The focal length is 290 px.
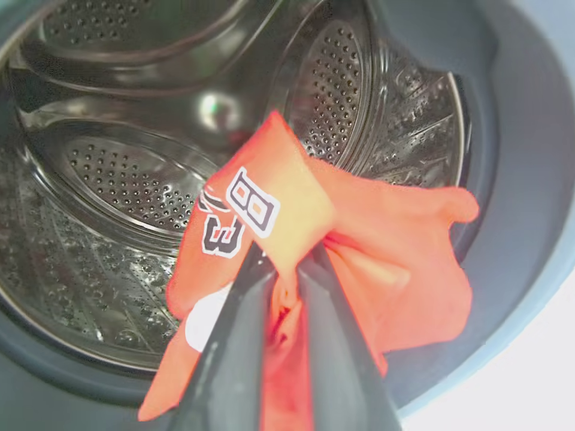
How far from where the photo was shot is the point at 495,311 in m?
0.216

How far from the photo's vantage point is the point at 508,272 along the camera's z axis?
0.682ft

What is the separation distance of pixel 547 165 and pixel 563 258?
2.20 inches

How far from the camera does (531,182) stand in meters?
0.172

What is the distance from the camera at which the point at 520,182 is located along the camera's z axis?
181 millimetres

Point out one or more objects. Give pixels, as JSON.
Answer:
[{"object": "red garment", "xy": [402, 239]}]

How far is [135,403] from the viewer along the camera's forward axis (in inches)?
8.06

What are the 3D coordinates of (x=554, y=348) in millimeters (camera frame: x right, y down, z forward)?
(221, 110, 235)

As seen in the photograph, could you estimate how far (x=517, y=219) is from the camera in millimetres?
194

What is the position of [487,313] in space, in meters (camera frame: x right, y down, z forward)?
(0.152, 0.075, 0.222)

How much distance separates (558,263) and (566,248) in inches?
0.45

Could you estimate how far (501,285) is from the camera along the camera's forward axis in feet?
0.702

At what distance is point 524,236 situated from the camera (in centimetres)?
19.0

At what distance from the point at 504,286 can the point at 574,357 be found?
104 mm
